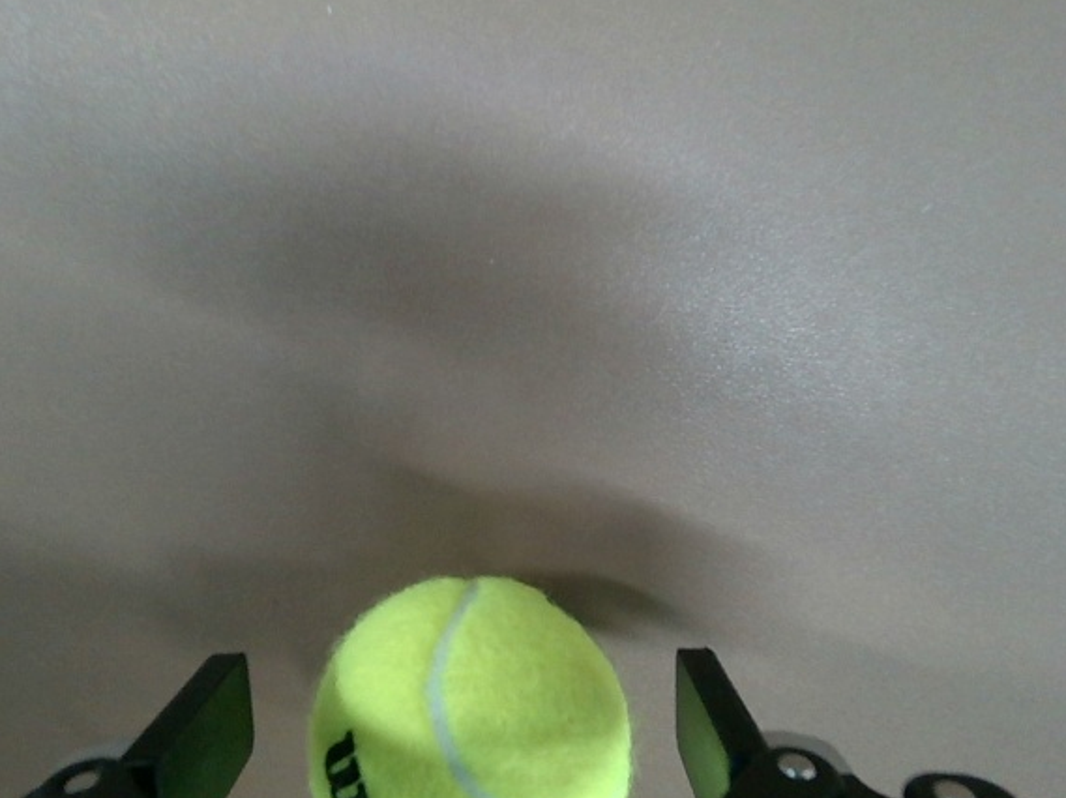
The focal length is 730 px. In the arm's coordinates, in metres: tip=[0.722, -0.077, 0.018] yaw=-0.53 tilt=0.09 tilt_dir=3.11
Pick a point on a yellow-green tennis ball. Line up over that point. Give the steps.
Yellow-green tennis ball: at (467, 731)
Going straight down, the gripper lands at: (464, 669)
Gap right in the image ≈ 0.003 m
Gap up in the image ≈ 0.002 m
Image right, in the arm's axes = (cos(yaw), sin(yaw)) = (cos(-0.53), sin(-0.53)) = (0.863, -0.506)
Image up, in the arm's axes = (-sin(yaw), cos(yaw)) = (0.506, 0.863)
Move = gap right · image right + gap up · image up = 0.003 · (0.863, -0.506) + 0.002 · (0.506, 0.863) = (0.004, 0.000) m
Target = tip + move = (0.722, -0.077) + (0.004, 0.000) = (0.726, -0.077) m
Distance to move = √(0.004² + 0.000²) = 0.004 m
Lined up already (within 0.02 m)? 0.004 < 0.02, so yes
